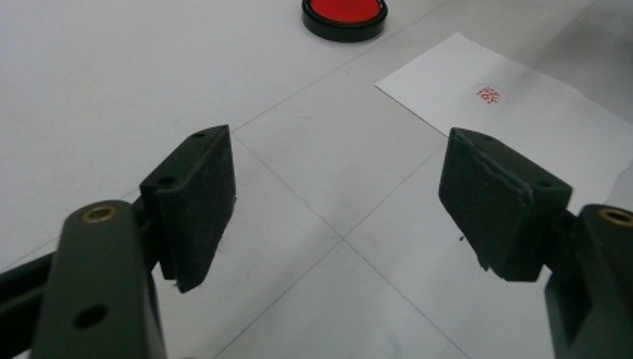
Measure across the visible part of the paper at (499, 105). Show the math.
True size ≈ 14.5 cm
Edges: (419, 57), (616, 176)
Apparent size = √((616 − 419)² + (176 − 57)²) = 230 px
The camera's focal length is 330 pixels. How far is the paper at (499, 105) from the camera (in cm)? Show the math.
Distance from the camera = focal length × true size ÷ apparent size = 330 × 14.5 ÷ 230 = 20.8 cm
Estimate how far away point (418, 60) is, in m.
0.243
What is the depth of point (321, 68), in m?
0.232
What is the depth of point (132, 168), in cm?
17.6
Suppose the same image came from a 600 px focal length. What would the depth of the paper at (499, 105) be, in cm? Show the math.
Distance from the camera = focal length × true size ÷ apparent size = 600 × 14.5 ÷ 230 = 37.8 cm
